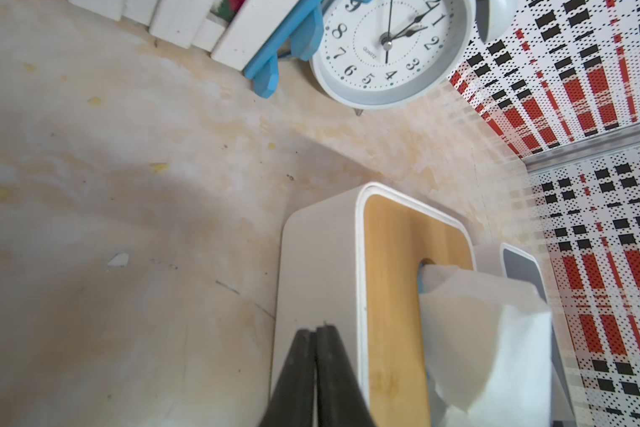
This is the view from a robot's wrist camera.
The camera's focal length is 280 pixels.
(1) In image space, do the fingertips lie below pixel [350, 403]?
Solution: No.
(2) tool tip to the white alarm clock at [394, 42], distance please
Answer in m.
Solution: 0.176 metres.
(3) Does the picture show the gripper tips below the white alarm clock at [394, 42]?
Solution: Yes.
